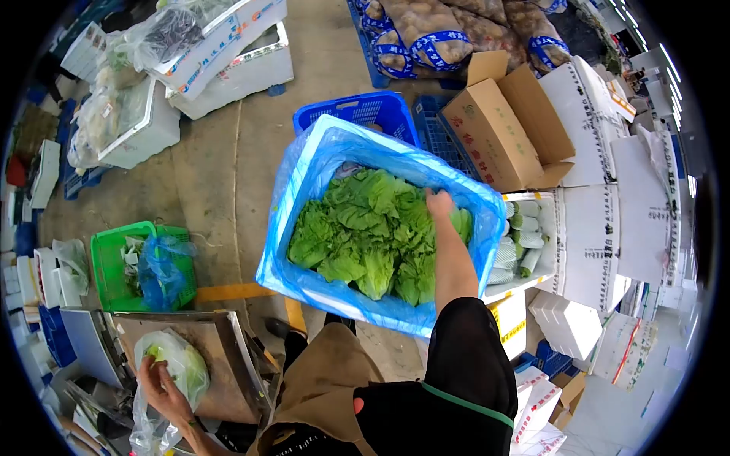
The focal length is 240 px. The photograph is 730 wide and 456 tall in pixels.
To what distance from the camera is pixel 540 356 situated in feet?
4.602

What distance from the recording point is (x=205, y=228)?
112.2 centimetres

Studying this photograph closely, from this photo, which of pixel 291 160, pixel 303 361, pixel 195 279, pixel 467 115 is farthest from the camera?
pixel 195 279

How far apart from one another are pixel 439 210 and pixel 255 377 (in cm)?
85.1

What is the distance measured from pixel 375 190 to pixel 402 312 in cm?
35.0

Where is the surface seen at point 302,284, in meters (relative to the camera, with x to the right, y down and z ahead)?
(-0.128, 0.131, 0.549)

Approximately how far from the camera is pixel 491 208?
61.7 cm

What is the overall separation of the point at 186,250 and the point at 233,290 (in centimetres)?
38.2

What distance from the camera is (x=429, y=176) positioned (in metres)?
0.611

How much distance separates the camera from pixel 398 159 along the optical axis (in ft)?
1.952

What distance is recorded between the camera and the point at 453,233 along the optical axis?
48.6cm

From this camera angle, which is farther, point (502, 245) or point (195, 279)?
point (195, 279)

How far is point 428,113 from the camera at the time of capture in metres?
1.116

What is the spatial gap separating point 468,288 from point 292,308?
42.23 inches

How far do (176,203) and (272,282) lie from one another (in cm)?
108.1

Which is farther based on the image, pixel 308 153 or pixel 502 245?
pixel 502 245

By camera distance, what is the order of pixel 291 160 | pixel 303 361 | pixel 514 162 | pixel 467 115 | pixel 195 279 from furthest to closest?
pixel 195 279 → pixel 467 115 → pixel 514 162 → pixel 303 361 → pixel 291 160

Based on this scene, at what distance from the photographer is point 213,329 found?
0.565 m

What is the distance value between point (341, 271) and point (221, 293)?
2.907 ft

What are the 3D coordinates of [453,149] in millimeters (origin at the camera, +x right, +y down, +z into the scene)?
(534, -443, 1141)

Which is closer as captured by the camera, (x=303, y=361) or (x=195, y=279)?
(x=303, y=361)

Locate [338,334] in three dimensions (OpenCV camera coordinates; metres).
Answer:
(-0.049, 0.312, 0.654)

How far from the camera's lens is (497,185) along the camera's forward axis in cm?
98.3
